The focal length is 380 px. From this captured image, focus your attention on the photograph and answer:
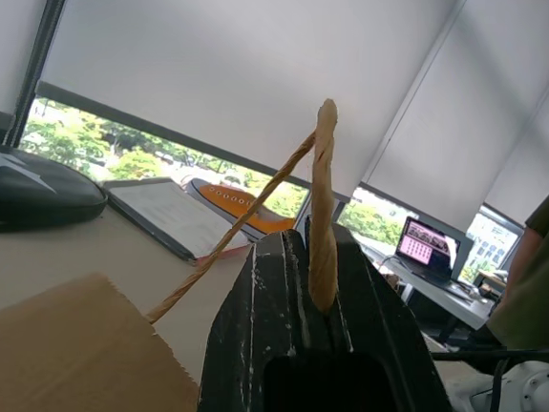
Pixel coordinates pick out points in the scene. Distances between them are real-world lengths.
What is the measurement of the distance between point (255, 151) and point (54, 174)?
66.5 cm

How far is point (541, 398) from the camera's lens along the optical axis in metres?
0.264

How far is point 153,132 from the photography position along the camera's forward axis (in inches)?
34.07

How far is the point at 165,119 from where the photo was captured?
87.6cm

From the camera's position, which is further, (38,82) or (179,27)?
(179,27)

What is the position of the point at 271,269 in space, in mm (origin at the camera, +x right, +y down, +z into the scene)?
(-1, 12, 71)

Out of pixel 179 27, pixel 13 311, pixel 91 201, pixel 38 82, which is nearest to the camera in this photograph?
pixel 13 311

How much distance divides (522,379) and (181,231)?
447mm

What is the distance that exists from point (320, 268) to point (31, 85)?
2.404 feet

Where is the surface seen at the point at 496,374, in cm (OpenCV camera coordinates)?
(17.1, 13.0, 28.8)

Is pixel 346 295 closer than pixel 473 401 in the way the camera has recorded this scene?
Yes

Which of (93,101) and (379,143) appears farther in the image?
(379,143)

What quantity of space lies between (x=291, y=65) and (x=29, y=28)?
2.192ft

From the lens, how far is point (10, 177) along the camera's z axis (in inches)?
17.18

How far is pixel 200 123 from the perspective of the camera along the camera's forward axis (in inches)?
37.27

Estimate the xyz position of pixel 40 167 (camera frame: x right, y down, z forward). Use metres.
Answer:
(-0.330, -0.055, 0.521)

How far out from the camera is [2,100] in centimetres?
60.2

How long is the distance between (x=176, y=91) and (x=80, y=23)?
244 mm

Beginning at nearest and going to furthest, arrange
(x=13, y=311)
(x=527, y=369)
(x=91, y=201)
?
(x=13, y=311) < (x=527, y=369) < (x=91, y=201)

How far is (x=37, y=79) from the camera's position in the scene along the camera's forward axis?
632 mm

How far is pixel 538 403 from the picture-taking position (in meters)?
0.263

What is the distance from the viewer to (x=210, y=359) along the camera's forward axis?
0.196 ft
